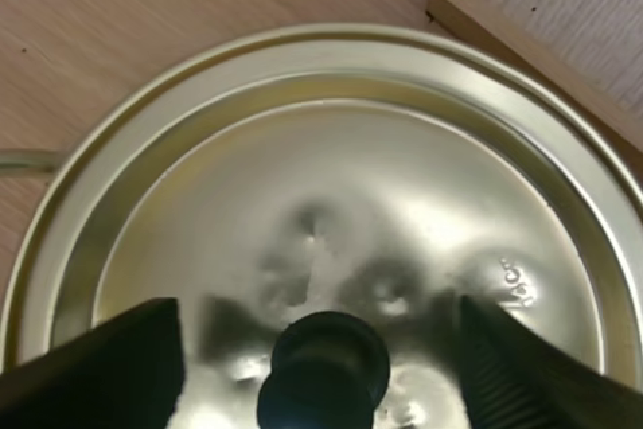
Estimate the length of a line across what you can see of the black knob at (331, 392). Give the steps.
Real size ≈ 2.2 cm
Edges: (270, 372), (375, 407)
Size in the image = √((375 - 270)² + (407 - 372)²) = 111 px
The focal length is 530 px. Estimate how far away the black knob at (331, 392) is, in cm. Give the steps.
Depth = focal length · real size / size in the image = 530 · 2.2 / 111 = 10.5 cm
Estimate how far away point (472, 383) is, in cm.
11.0
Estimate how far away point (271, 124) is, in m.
0.136
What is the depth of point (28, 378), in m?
0.077
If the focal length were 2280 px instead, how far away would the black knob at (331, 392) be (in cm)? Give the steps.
Depth = focal length · real size / size in the image = 2280 · 2.2 / 111 = 45.2 cm
